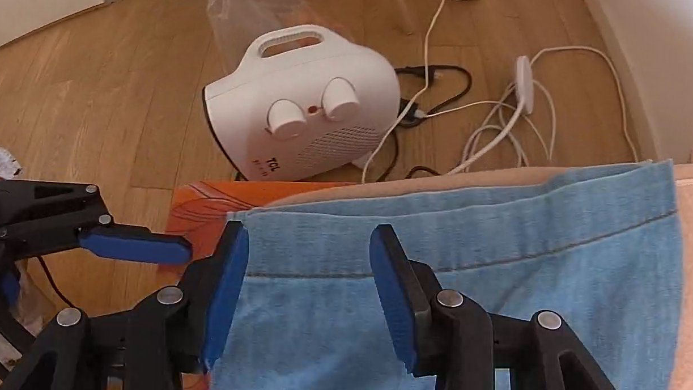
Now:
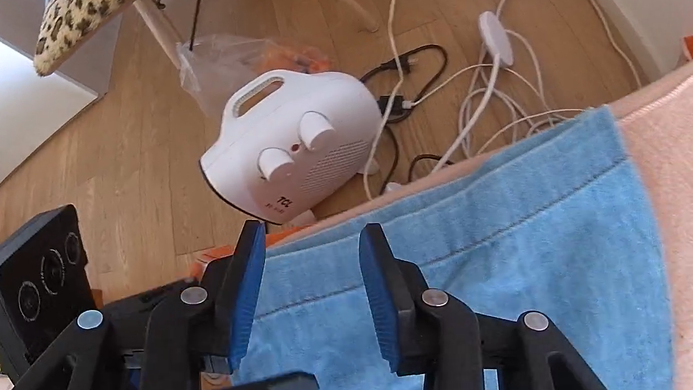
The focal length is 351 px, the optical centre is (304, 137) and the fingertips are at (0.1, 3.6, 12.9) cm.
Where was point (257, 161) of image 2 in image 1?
[268, 109]
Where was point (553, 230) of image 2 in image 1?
[606, 260]
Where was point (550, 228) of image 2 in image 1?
[604, 257]
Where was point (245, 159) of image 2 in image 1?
[257, 102]
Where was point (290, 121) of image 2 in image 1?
[316, 80]
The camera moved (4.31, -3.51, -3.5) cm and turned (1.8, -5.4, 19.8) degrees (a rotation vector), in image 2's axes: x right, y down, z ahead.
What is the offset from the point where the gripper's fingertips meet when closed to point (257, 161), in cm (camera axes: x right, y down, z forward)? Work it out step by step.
Match in image 1: (268, 109)
Lens distortion: small
Corrected for the turn = (268, 109) rotated by (-1.8, 5.4, -19.8) degrees = (295, 128)
Shift in x = 295 - 257 = 38 px
Pixels from centre = 295 - 304 = -9 px
Depth = (focal length * move right - pixels from centre * move ahead) / shift = (351 * 4.31 - (-9) * (-3.5)) / 38 = (1512.81 - 31.5) / 38 = 1481.31 / 38 = 39.0 cm
Right of the camera = (x - centre x) * depth / focal length = (257 - 304) * 39.0 / 351 = -5.2 cm
Down from the camera = (y - centre y) * depth / focal length = (161 - 137) * 39.0 / 351 = 2.7 cm
From the fingertips = (right, down, depth) - fingertips = (-5.2, 2.7, 39.0) - (0.1, 3.6, 12.9) = (-5.3, -0.9, 26.1) cm
Would closing now pinch that exact spot? no
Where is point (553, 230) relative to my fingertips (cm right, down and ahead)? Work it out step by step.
Match in image 1: (606, 260)
Lens distortion: too large to triangulate
Depth by eye ~ 12.5 cm
Right of the camera ~ 11.2 cm
Down from the camera ~ 4.2 cm
From the fingertips = (right, down, depth) - fingertips = (11.2, 4.2, 12.5) - (0.1, 3.6, 12.9) = (11.1, 0.6, -0.4) cm
Would closing now pinch that exact spot? no
